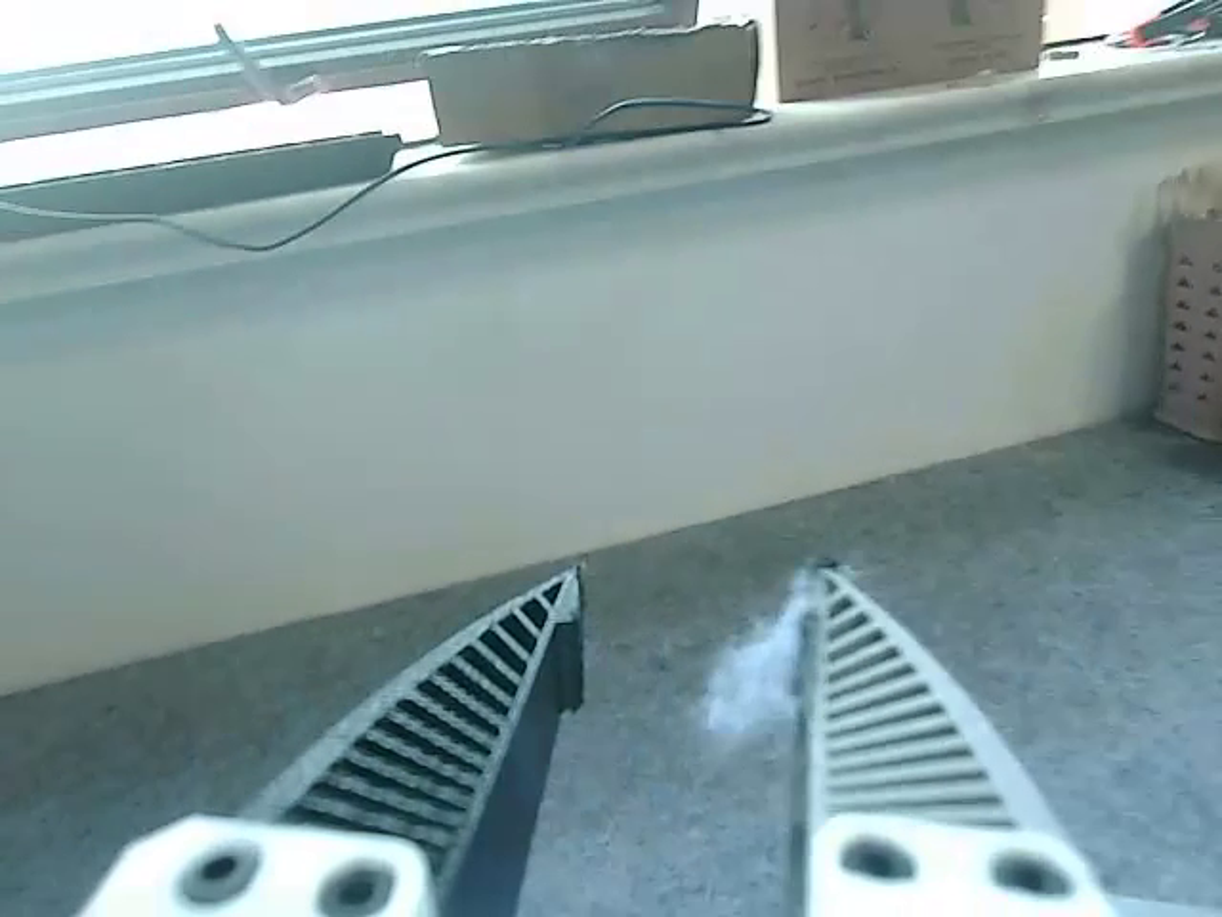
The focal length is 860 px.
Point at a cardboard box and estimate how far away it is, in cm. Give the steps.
Location: (1194, 308)
Edges: (1188, 172), (1188, 434)
Span in the image = 434 - 172 = 262 px
Actual span ≈ 17.4 cm
Depth = focal length * actual span / span in the image = 860 * 17.4 / 262 = 57.1 cm
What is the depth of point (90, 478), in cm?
49.1
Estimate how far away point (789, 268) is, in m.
0.531
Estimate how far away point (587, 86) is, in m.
0.477
